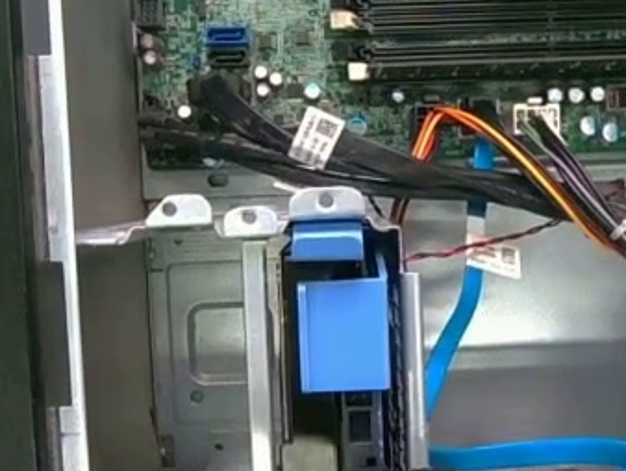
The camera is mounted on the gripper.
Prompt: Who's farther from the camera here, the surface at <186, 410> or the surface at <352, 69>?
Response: surface at <186, 410>

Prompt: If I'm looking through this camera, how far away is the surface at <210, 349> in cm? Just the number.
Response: 32.9

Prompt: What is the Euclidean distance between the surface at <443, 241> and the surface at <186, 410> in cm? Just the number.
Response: 13.7

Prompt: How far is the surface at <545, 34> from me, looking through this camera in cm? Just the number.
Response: 30.0

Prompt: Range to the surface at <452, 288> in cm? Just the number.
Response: 33.1

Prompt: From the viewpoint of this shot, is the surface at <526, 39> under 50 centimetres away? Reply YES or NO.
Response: YES

